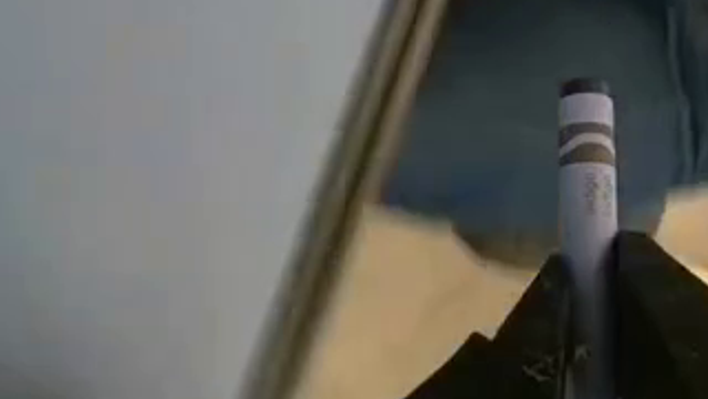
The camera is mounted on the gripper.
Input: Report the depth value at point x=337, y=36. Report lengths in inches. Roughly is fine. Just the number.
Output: 9
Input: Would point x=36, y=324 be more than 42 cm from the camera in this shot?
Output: no
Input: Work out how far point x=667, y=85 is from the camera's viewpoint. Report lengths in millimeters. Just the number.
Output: 568
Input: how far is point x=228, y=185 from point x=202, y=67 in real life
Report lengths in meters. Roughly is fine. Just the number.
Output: 0.04
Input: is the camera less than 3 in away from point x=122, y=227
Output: no
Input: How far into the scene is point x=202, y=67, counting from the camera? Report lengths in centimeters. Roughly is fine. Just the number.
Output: 21
